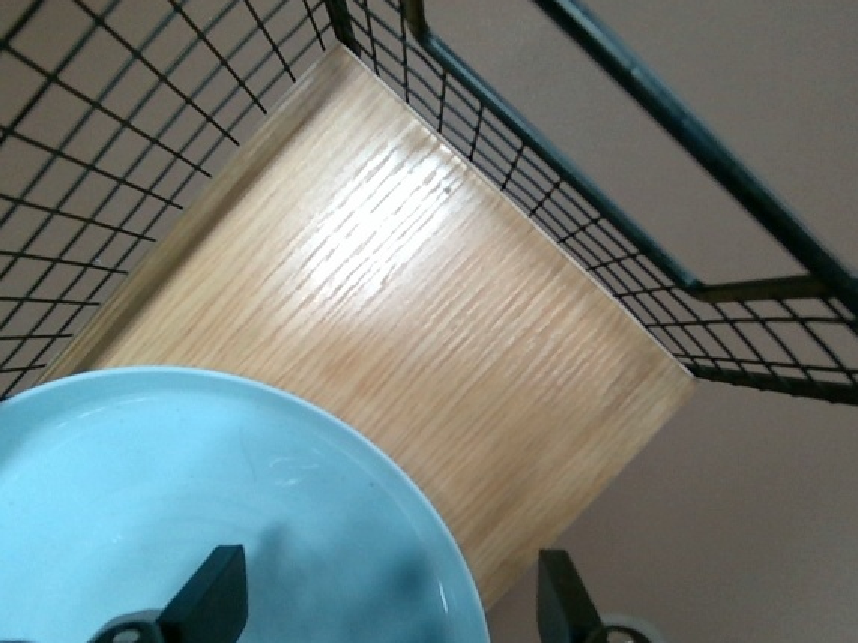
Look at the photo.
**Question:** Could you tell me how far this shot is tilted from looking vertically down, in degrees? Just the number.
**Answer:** 1

